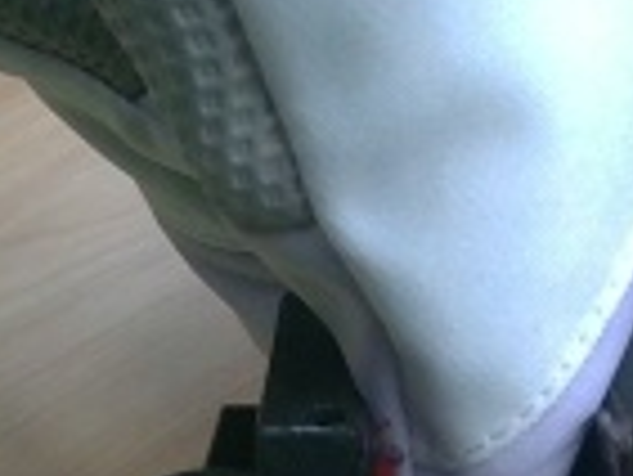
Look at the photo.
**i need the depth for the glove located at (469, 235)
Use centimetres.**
7.0 cm.

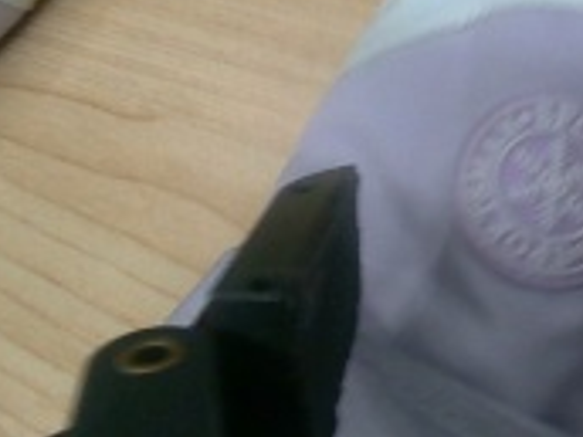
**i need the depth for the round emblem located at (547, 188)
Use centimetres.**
10.8 cm.

